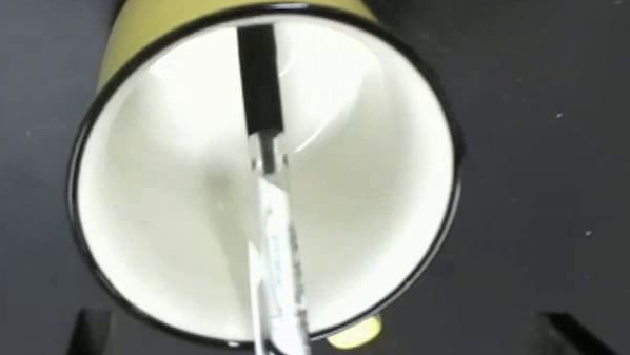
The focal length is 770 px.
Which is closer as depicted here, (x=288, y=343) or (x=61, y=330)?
(x=288, y=343)

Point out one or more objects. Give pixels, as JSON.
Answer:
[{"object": "pen", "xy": [279, 256]}]

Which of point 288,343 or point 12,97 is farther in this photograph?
point 12,97

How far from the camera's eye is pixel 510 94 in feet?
0.954

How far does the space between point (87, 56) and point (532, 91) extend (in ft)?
0.508

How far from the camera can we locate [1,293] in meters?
0.295

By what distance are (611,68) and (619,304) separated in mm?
111

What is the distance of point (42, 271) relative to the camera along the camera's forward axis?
0.960 ft

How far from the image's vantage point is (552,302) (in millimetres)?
343

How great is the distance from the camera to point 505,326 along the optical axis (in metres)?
0.346

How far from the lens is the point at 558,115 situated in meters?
0.299

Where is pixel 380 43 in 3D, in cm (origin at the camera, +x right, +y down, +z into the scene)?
(1.4, -2.9, 17.7)

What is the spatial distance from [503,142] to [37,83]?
16.8 centimetres

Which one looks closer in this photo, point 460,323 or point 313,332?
point 313,332

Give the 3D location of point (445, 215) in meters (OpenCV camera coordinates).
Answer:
(0.032, 0.010, 0.201)

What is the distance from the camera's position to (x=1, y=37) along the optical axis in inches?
9.65

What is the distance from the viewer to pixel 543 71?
28.8 cm

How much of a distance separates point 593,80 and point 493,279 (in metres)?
0.088
